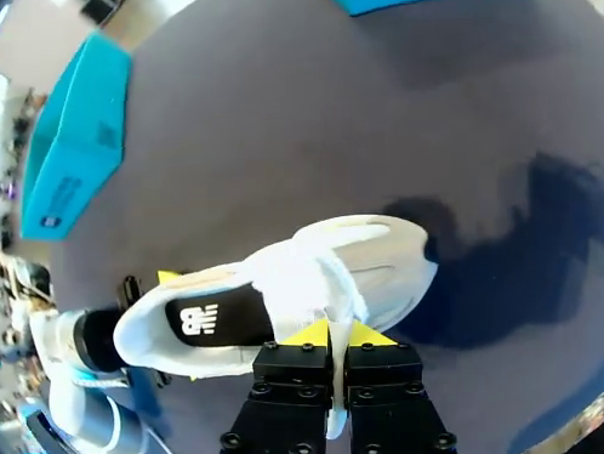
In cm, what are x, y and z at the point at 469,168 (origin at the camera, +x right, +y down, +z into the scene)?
(15.6, -5.6, 19.8)

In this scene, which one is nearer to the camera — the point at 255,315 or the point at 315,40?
the point at 255,315

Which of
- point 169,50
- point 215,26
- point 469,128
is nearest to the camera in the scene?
point 469,128

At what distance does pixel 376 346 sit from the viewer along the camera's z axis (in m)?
0.09

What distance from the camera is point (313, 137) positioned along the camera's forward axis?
24.6 centimetres

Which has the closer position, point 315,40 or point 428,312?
point 428,312

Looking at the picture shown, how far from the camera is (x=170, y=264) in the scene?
296 millimetres

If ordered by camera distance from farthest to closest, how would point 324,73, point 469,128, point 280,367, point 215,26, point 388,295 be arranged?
1. point 215,26
2. point 324,73
3. point 469,128
4. point 388,295
5. point 280,367

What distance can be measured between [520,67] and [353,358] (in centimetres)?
35.4

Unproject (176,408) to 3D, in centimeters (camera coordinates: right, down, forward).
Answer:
(-21.5, 28.5, 29.7)

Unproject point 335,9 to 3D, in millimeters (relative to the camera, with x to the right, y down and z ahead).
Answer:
(31, -295, 251)

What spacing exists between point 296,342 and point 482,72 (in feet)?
1.03

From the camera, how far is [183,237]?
0.29 metres

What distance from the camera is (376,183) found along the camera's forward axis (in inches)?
8.86

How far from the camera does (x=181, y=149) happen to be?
0.988 feet

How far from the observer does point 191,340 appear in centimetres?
23.7

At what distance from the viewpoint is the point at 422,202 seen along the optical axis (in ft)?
0.69

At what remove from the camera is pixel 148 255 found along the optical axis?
31.1cm

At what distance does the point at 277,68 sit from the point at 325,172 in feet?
0.50

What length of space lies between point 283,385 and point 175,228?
0.27 meters

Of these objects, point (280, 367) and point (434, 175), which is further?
point (434, 175)

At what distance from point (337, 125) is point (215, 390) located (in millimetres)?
349

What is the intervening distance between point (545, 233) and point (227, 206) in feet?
1.11
